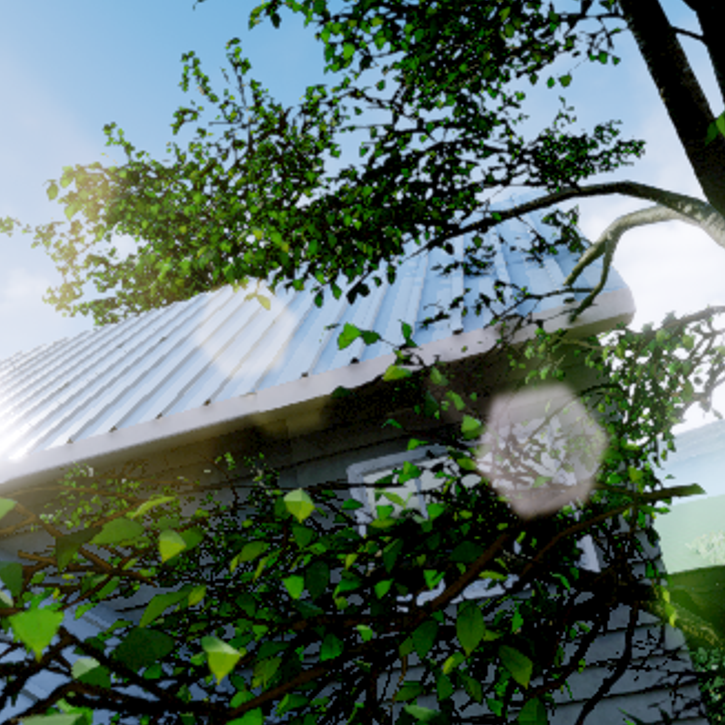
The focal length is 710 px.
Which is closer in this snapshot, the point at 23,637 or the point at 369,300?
the point at 23,637

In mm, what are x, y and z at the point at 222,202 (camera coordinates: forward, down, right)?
(19767, -4377, -3836)

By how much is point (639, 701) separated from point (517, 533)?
5728mm

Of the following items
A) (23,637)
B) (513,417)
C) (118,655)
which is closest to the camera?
(23,637)

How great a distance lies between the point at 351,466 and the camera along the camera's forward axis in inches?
263

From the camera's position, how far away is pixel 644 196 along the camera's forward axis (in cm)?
386

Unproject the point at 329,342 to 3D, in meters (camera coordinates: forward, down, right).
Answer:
(7.13, -0.19, -0.33)

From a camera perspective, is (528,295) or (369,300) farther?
(369,300)

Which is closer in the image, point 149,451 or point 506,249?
point 149,451

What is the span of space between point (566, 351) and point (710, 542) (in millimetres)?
33809

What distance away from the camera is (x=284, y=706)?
150 centimetres

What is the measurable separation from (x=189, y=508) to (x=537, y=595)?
5.84m

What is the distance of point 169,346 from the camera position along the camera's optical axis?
30.8 ft

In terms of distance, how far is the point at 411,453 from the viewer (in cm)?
654

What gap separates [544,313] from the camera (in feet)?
19.1

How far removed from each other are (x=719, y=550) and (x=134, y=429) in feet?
105

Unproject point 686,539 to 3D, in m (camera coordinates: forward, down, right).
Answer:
(41.97, 10.68, 19.44)

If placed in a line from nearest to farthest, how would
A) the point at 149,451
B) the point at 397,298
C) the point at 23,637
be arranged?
the point at 23,637 < the point at 149,451 < the point at 397,298

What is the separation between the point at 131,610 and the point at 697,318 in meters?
6.00

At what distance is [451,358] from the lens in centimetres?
598

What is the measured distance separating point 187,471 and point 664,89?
5787 millimetres

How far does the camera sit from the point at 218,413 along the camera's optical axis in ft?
21.3

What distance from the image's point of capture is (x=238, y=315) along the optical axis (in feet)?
33.2
